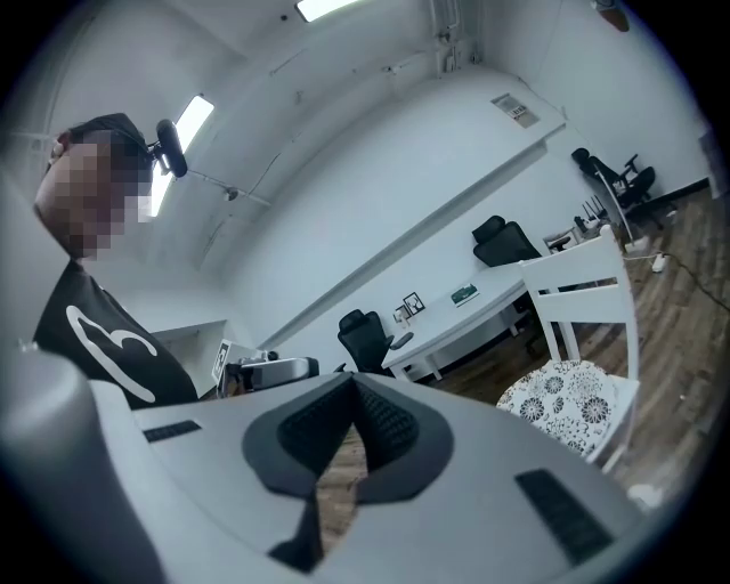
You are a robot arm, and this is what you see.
Between the surface at 439,359 and the surface at 228,372, the one that comes first in depth is the surface at 228,372.
As far as I can tell, the surface at 404,299 is one hundred seventy centimetres from the camera.
The estimated distance from the surface at 508,213 to the surface at 376,301 is one hundred sixty-four centimetres.
The surface at 381,245 has a depth from the camera of one hundred seventy centimetres.
The picture puts the surface at 508,213 at a depth of one hundred thirty-four centimetres.
In camera coordinates, the surface at 486,159 has a depth of one hundred thirty-one centimetres.
